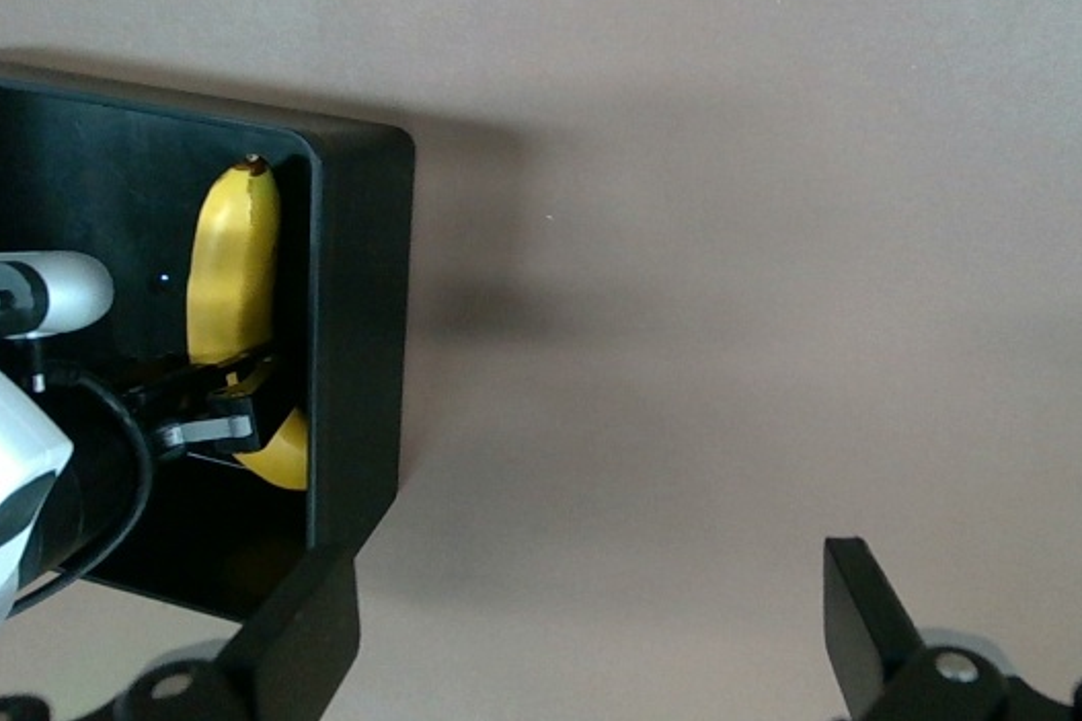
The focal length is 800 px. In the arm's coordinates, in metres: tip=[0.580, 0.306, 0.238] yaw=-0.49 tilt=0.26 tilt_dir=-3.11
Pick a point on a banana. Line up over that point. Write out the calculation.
Banana: pixel (235, 251)
Where the gripper would land: (725, 271)
Gap right in the picture ≈ -0.231 m
Gap up in the picture ≈ 0.014 m
Picture right, in the arm's axes = (cos(yaw), sin(yaw)) = (cos(-0.49), sin(-0.49)) = (0.882, -0.471)
Picture up, in the arm's axes = (-sin(yaw), cos(yaw)) = (0.471, 0.882)
Move = gap right × picture right + gap up × picture up = -0.231 × (0.882, -0.471) + 0.014 × (0.471, 0.882) = (-0.197, 0.121) m
New position = tip + move = (0.580, 0.306) + (-0.197, 0.121) = (0.383, 0.427) m
Distance to move = √((-0.197)² + 0.121²) = 0.231 m
Lined up before moving (within 0.02 m)? 0.231 ≥ 0.02, so no
